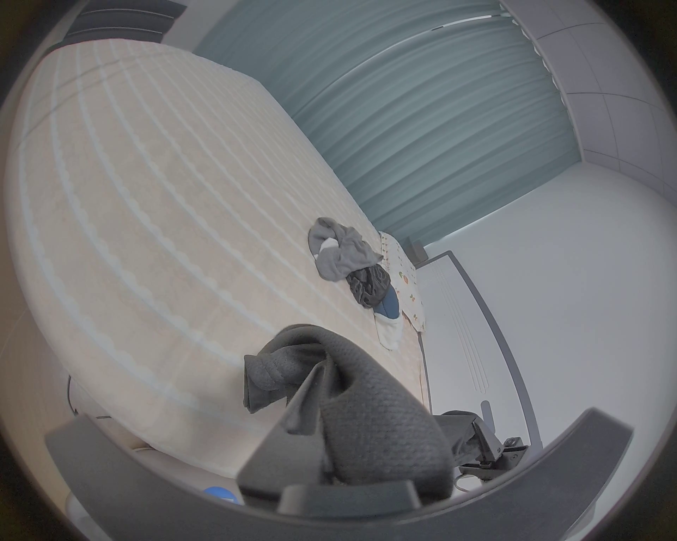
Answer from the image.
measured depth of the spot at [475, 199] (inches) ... 54.4
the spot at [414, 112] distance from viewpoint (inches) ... 43.4
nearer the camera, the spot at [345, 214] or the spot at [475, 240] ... spot at [345, 214]
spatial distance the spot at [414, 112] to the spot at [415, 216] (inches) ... 36.0
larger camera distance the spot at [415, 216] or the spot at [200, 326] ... spot at [415, 216]
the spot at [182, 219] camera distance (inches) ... 9.1
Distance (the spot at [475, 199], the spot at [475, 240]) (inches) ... 16.9
